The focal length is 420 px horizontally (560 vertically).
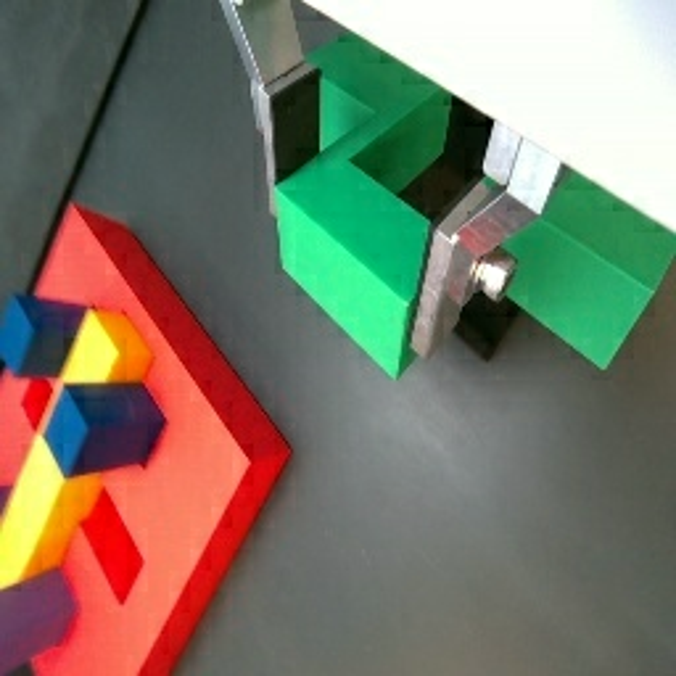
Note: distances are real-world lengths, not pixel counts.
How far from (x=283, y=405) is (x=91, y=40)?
319 mm

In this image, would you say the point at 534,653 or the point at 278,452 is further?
the point at 278,452

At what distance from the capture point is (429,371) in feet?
0.856

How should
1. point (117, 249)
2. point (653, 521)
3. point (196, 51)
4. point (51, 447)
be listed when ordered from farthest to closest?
1. point (196, 51)
2. point (117, 249)
3. point (51, 447)
4. point (653, 521)

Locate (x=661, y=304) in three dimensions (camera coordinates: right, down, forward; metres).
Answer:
(0.172, -0.014, 0.213)

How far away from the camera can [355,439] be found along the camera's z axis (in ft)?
0.915

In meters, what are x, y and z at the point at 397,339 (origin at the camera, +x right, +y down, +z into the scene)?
(0.022, 0.000, 0.138)

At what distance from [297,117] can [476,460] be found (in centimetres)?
17.9

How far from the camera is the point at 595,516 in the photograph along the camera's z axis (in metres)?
0.219

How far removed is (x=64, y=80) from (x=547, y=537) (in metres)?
0.483

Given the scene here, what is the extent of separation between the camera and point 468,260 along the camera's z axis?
0.356 feet

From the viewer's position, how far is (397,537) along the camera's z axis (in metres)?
0.263

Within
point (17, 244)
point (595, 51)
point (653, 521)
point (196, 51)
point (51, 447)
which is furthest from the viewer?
point (17, 244)

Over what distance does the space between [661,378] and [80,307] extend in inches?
14.46

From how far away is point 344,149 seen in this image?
0.561ft

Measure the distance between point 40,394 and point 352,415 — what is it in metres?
0.279

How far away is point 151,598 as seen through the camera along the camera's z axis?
0.906 feet

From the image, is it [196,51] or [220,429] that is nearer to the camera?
[220,429]

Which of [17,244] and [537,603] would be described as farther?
[17,244]

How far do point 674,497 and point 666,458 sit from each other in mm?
15

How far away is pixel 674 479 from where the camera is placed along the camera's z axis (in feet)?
0.677

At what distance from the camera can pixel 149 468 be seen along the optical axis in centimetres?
28.4

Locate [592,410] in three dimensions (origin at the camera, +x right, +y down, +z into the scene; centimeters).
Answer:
(14.3, 2.8, 22.3)
